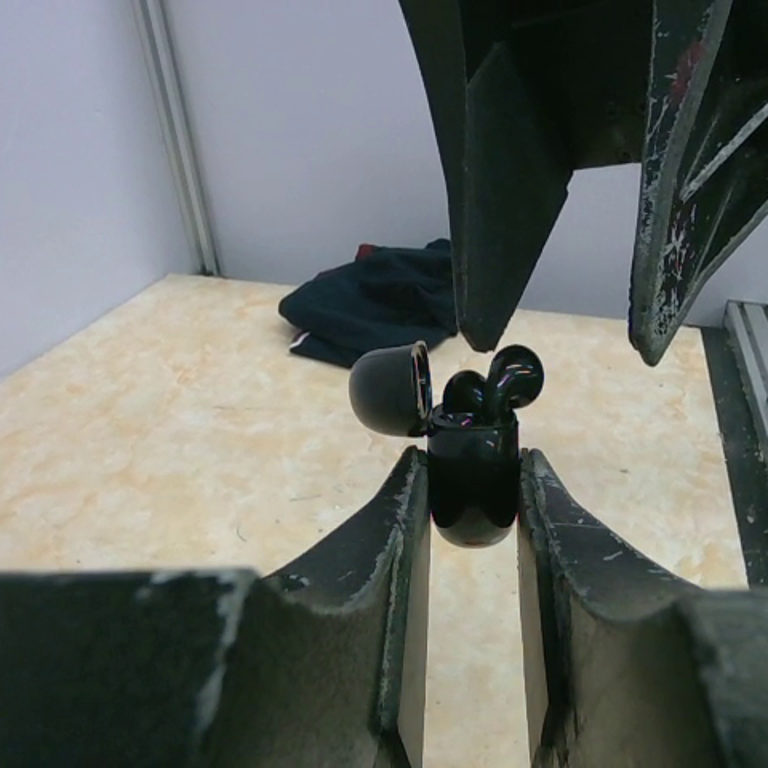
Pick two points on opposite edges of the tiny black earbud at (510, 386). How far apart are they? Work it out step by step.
True span ≈ 1.3 cm
Endpoints: (486, 380), (539, 393)
Span in pixels = sqrt((539 - 486)^2 + (393 - 380)^2) = 55 px
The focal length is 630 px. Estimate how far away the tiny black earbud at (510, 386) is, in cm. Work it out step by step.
Depth = focal length * true span / span in pixels = 630 * 1.3 / 55 = 14.9 cm
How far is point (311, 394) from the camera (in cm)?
61.3
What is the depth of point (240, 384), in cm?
62.6
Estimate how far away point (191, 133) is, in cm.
81.8
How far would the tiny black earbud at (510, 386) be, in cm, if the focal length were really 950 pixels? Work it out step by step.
Depth = focal length * true span / span in pixels = 950 * 1.3 / 55 = 22.5 cm
